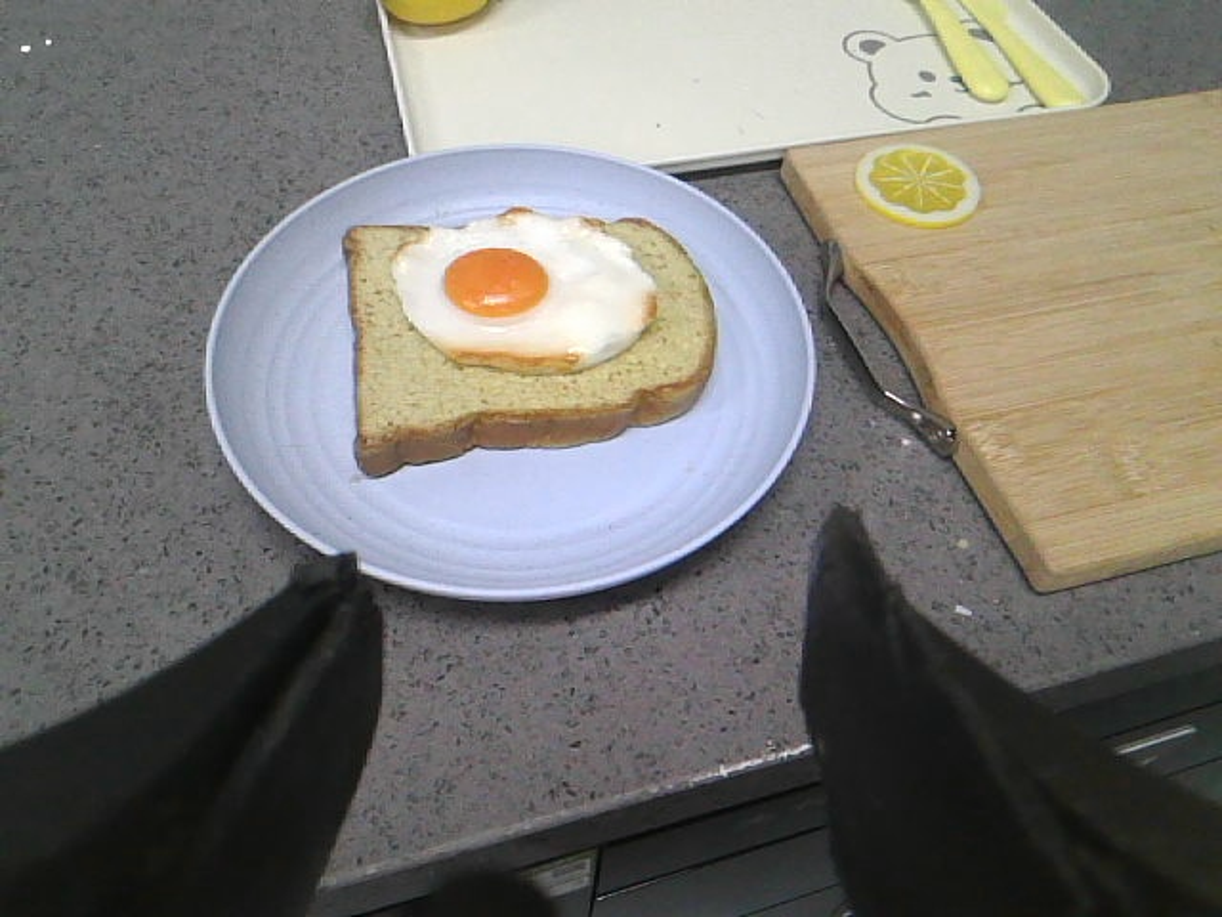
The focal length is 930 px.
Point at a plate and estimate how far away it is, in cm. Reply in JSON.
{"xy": [524, 524], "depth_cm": 33.4}
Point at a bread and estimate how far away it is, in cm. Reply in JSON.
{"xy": [426, 409], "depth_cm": 33.7}
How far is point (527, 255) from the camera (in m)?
0.372
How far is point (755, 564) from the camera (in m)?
0.332
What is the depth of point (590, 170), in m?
0.420
